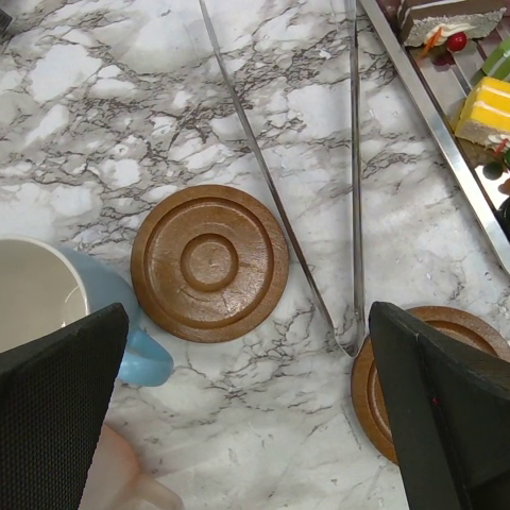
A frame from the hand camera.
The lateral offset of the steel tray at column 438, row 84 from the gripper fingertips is 13.2 cm right.
